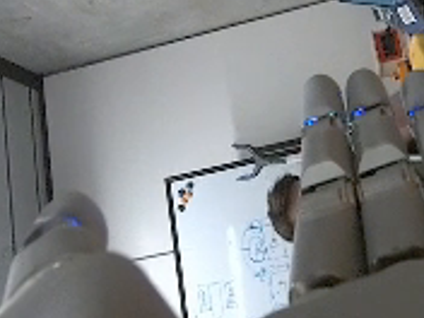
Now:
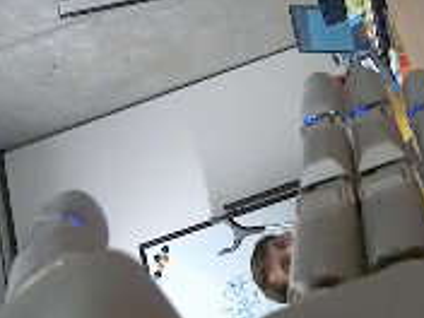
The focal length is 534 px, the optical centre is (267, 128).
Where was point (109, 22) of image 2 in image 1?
out of view
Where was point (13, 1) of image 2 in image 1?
out of view
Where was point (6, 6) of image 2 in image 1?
out of view
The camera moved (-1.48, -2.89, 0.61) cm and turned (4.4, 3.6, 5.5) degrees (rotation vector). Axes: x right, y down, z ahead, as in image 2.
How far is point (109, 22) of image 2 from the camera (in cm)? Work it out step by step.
Match in image 1: out of view, so can't triangulate
Depth by eye: about 185.5 cm
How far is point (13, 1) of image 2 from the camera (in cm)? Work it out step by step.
Match in image 1: out of view, so can't triangulate
Depth by eye: about 159.2 cm
